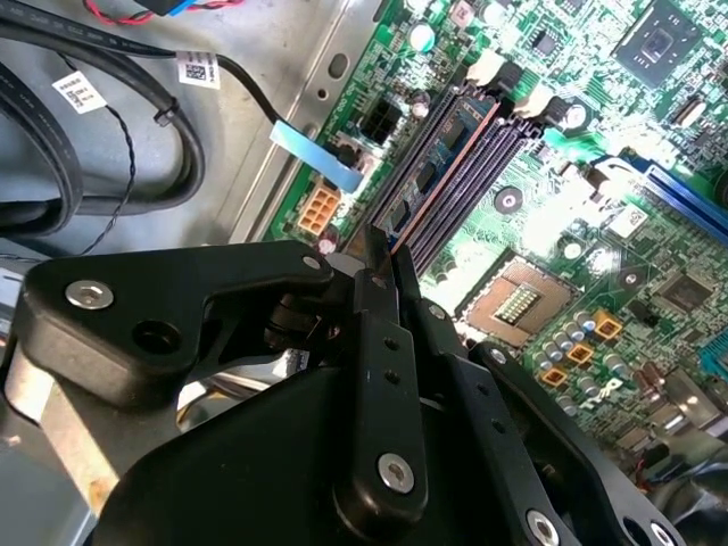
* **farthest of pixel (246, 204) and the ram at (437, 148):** pixel (246, 204)
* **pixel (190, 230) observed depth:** 0.205 metres
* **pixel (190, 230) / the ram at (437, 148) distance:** 0.116 metres
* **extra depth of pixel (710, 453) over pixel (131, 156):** 0.047 metres
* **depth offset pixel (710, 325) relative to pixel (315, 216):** 0.048 metres
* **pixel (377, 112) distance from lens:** 0.157 metres
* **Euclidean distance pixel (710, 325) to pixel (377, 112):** 0.201 metres
